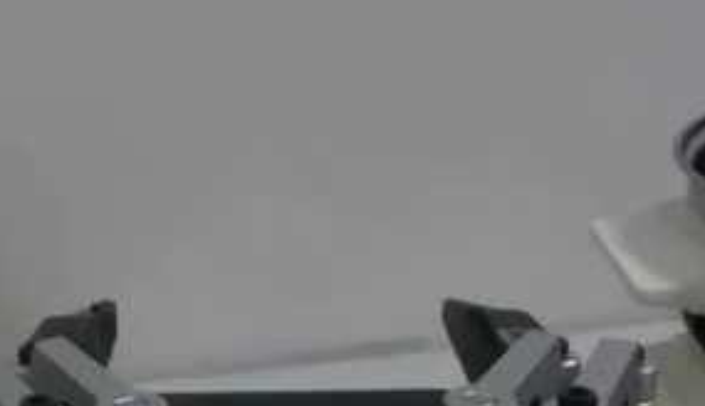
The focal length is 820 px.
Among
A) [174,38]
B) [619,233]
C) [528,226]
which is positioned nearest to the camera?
[619,233]

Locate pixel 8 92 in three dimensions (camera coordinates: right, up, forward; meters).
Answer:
(-0.284, 0.090, 0.638)

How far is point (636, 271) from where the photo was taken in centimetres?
32.6

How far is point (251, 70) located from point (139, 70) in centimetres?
9.0

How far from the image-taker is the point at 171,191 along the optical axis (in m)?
0.669

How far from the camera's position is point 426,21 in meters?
0.634

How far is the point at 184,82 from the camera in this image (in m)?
0.641

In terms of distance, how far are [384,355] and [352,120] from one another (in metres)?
0.200

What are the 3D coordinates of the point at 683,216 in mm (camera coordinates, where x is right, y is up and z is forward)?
(131, -4, 351)

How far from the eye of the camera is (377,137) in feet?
2.169

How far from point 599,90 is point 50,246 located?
46.5 cm

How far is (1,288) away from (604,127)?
1.708ft

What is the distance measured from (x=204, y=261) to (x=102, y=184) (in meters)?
0.107

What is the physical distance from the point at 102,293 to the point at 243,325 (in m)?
0.126

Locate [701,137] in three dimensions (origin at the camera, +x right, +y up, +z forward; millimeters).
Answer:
(158, 31, 401)

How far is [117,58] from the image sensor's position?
2.075 feet

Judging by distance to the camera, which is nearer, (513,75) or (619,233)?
(619,233)

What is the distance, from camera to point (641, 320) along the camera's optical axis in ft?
2.313

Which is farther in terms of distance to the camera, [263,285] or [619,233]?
[263,285]

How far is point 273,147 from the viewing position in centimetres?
66.1

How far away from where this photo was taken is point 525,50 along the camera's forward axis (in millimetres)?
645

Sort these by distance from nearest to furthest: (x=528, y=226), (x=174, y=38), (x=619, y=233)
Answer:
(x=619, y=233), (x=174, y=38), (x=528, y=226)
